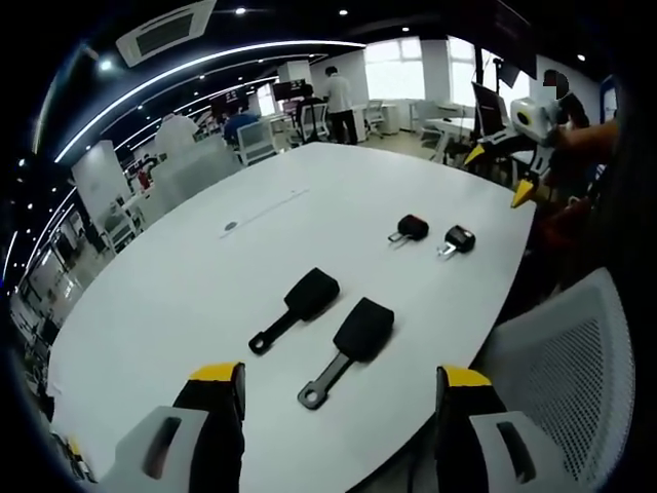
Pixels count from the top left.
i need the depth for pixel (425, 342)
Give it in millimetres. About 248 millimetres
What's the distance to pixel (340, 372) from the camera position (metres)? About 0.235 metres
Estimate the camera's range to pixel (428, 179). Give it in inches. About 22.3 inches
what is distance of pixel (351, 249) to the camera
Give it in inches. About 15.4 inches
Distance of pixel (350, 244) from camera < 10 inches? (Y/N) N
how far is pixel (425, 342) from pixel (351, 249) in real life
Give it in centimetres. About 20.9 centimetres
